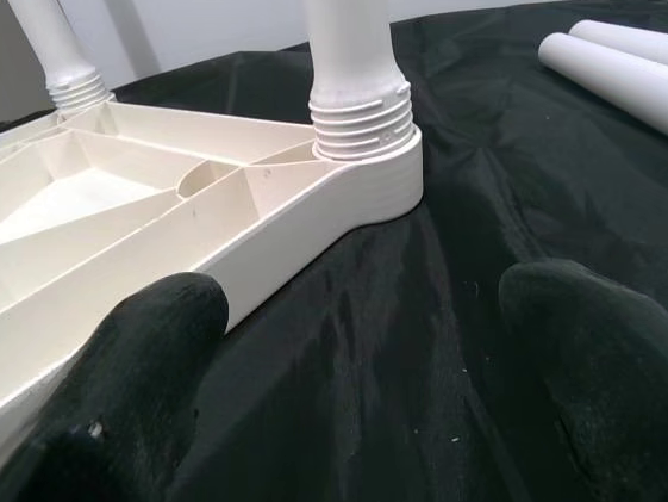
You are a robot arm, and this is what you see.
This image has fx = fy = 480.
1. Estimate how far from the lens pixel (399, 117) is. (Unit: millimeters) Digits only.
205
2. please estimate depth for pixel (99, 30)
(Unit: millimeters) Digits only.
519
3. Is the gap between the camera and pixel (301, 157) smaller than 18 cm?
no
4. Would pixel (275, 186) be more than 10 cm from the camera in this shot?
yes
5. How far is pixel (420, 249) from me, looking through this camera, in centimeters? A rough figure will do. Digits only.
20
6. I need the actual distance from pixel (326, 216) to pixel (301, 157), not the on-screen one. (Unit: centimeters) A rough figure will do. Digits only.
5
